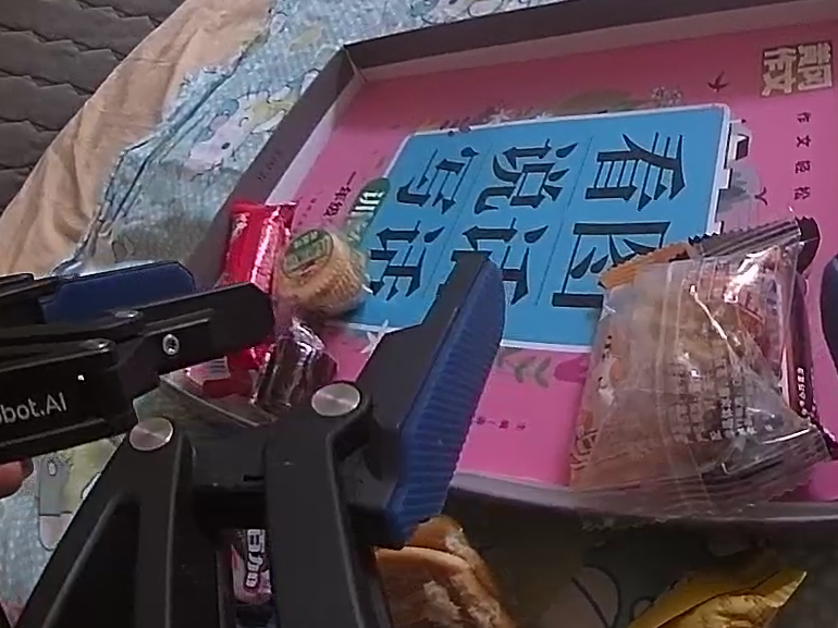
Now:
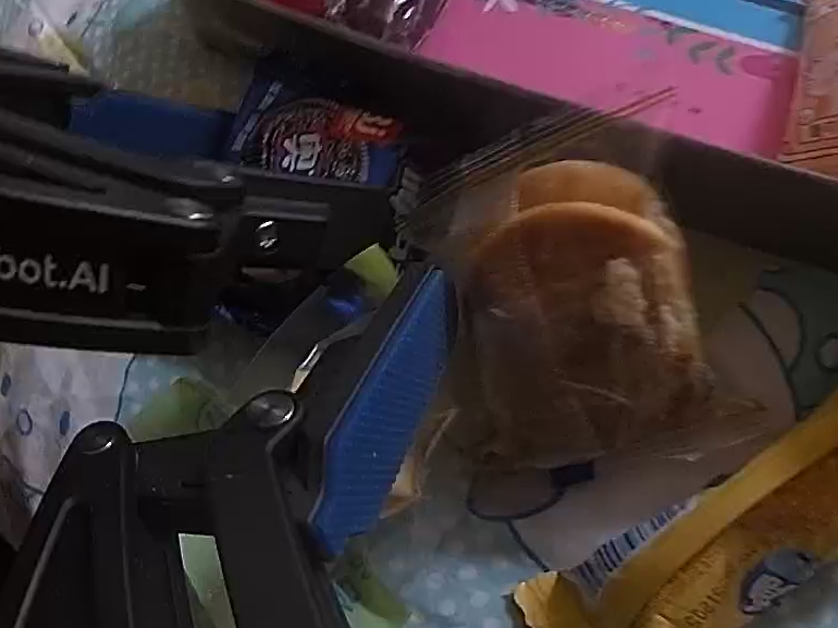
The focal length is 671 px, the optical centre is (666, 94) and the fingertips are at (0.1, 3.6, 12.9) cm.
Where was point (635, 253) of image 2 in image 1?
[438, 576]
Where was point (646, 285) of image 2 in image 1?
[453, 597]
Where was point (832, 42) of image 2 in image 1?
[601, 352]
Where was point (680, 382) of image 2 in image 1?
out of view
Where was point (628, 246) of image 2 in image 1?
[433, 572]
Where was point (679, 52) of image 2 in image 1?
[507, 374]
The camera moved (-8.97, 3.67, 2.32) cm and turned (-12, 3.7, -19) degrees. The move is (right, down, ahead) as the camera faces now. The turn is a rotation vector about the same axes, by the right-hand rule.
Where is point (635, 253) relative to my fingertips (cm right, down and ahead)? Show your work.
Same point in image 1: (438, 576)
Lens distortion: too large to triangulate
Depth ≈ 11.7 cm
Right of the camera = (x − centre x) × depth / focal length = (635 − 666) × 11.7 / 671 = -0.5 cm
Down from the camera = (y − centre y) × depth / focal length = (253 − 94) × 11.7 / 671 = 2.8 cm
Offset = (right, down, depth) − fingertips = (-0.5, 2.8, 11.7) − (0.1, 3.6, 12.9) = (-0.6, -0.8, -1.2) cm
Would closing now pinch that exact spot? maybe
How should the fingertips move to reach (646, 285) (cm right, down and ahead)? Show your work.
Same point in image 1: (453, 597)
Lens distortion: too large to triangulate
Depth ≈ 11.5 cm
Right of the camera = (x − centre x) × depth / focal length = (646 − 666) × 11.5 / 671 = -0.3 cm
Down from the camera = (y − centre y) × depth / focal length = (285 − 94) × 11.5 / 671 = 3.3 cm
Offset = (right, down, depth) − fingertips = (-0.3, 3.3, 11.5) − (0.1, 3.6, 12.9) = (-0.4, -0.3, -1.4) cm
Would closing now pinch that exact spot? yes
